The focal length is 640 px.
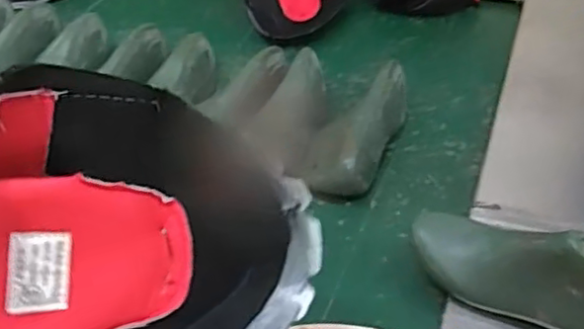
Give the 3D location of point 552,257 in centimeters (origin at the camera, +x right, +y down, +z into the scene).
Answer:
(22.7, 8.1, 55.1)

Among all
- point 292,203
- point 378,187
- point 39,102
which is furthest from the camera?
point 378,187

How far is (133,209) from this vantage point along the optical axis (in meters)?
0.315

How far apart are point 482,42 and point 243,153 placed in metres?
0.728

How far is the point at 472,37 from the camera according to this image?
995mm

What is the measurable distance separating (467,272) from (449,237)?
0.039m

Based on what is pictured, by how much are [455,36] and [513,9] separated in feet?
0.378

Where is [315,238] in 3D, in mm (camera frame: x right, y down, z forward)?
(13, 42, 362)

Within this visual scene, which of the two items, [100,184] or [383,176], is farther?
[383,176]

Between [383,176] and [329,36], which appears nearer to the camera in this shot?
[383,176]

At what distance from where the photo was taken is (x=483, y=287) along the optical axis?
0.601 metres

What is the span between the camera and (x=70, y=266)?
0.291 metres

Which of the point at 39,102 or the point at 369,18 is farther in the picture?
the point at 369,18

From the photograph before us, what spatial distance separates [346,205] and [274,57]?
254 mm

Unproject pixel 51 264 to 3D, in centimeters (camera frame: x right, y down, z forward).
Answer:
(-10.4, 4.3, 28.5)

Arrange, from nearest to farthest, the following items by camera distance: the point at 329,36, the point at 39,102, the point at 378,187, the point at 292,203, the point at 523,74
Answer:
the point at 39,102
the point at 292,203
the point at 378,187
the point at 523,74
the point at 329,36

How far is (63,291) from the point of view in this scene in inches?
11.35

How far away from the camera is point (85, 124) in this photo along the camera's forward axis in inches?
12.19

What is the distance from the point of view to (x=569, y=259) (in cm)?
54.0

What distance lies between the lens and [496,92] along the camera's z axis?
886 mm

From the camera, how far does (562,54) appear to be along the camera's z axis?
3.030ft

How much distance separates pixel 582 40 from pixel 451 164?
1.070 ft

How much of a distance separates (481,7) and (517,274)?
0.602 meters
